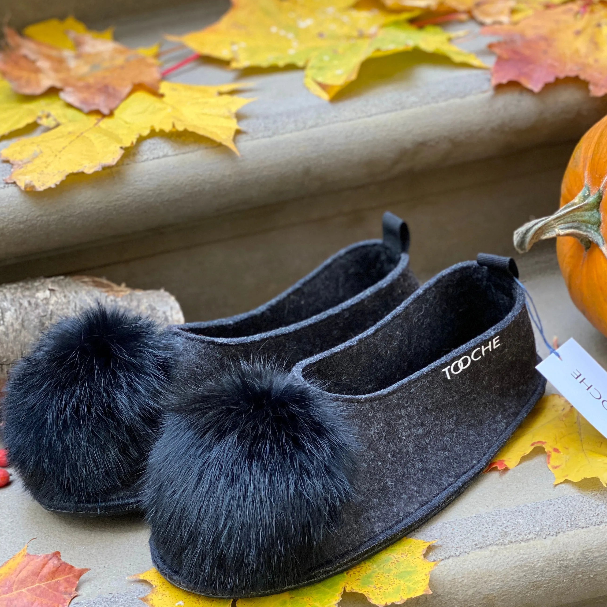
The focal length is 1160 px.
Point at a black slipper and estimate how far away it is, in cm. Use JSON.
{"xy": [137, 366], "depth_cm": 54.7}
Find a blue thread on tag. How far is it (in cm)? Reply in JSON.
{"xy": [535, 317], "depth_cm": 62.3}
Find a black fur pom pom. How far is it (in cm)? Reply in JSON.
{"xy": [247, 482], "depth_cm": 48.8}
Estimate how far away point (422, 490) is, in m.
0.539
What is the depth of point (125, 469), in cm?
54.7
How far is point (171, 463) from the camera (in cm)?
50.3
